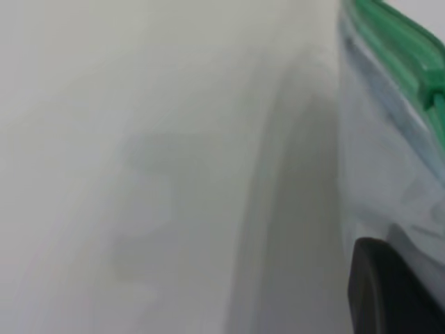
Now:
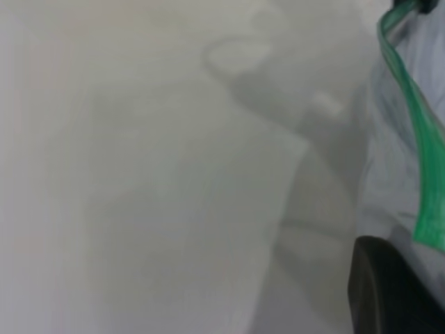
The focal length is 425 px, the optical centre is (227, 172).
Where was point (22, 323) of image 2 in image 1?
[114, 143]
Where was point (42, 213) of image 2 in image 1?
[151, 80]
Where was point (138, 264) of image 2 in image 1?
[212, 138]
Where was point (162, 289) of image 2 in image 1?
[225, 160]
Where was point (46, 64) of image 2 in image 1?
out of view
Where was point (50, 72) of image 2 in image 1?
out of view
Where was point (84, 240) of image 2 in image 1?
[177, 109]
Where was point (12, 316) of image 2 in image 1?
[108, 136]
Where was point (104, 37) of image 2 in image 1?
out of view
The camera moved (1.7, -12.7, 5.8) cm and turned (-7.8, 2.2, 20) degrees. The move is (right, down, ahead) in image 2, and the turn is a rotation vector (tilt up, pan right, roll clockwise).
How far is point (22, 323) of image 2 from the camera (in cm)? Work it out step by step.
In image 1: (114, 143)
Lens distortion: small
Without the rotation = (114, 143) rotated by (7.8, -2.2, -20) degrees = (82, 129)
Parallax in y = 129 - 323 = -194 px
Pixels from centre = 129 - 172 = -43 px
Depth = (focal length × move down - pixels from centre × move ahead) / parallax = (425 × (-12.7) - (-43) × 5.8) / (-194) = (-5397.5 - (-249.4)) / (-194) = -5148.1 / (-194) = 26.5 cm
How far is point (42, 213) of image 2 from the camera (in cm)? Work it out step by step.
In image 1: (151, 80)
Lens distortion: small
Without the rotation = (151, 80) rotated by (7.8, -2.2, -20) degrees = (93, 54)
Parallax in y = 54 - 213 = -159 px
Pixels from centre = 54 - 172 = -118 px
Depth = (focal length × move down - pixels from centre × move ahead) / parallax = (425 × (-12.7) - (-118) × 5.8) / (-159) = (-5397.5 - (-684.4)) / (-159) = -4713.1 / (-159) = 29.6 cm
